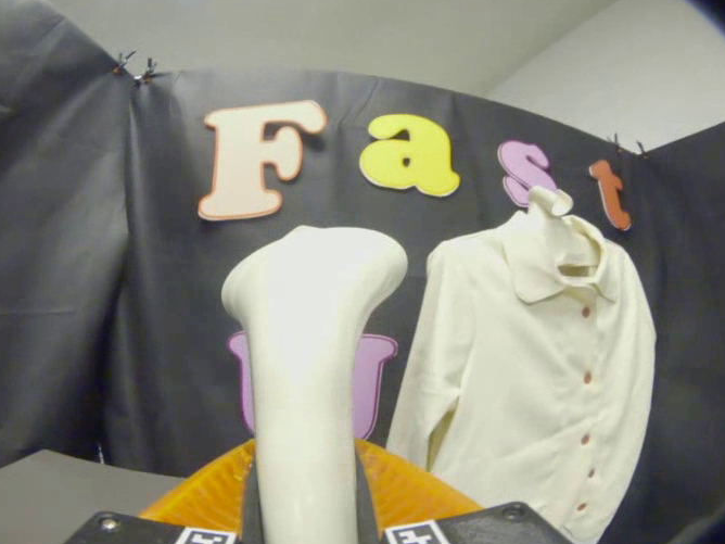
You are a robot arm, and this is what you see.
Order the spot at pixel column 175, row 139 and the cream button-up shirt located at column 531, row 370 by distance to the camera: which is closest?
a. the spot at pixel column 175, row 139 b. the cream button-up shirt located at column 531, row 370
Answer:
b. the cream button-up shirt located at column 531, row 370
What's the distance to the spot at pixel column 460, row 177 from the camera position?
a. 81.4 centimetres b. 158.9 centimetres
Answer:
a. 81.4 centimetres
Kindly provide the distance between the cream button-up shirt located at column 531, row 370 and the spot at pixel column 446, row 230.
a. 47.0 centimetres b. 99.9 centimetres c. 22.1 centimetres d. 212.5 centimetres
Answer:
a. 47.0 centimetres
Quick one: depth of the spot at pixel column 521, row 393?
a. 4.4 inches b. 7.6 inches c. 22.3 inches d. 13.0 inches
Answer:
d. 13.0 inches
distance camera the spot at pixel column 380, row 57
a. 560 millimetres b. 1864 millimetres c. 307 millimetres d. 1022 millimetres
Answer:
b. 1864 millimetres
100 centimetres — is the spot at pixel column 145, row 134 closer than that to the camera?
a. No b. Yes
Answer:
b. Yes
